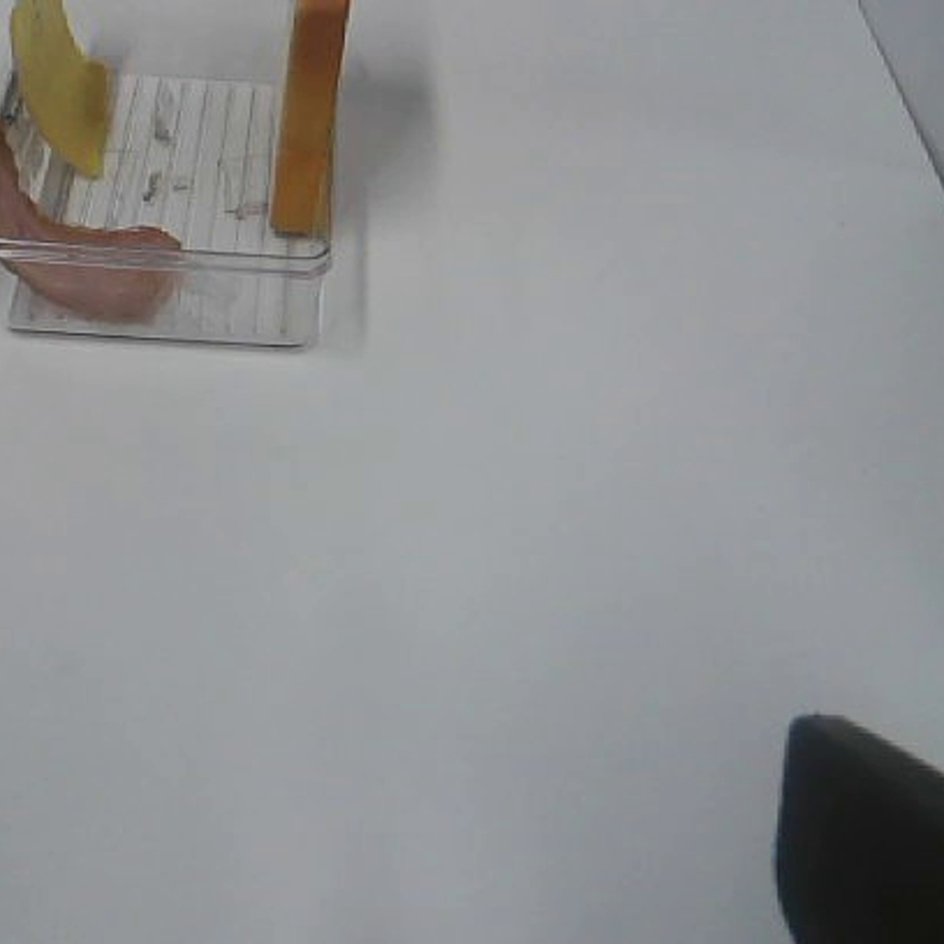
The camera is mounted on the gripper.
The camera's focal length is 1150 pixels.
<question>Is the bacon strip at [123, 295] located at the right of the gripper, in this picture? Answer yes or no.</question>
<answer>No.</answer>
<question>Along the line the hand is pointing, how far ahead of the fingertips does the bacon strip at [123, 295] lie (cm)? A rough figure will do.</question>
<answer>34 cm.</answer>
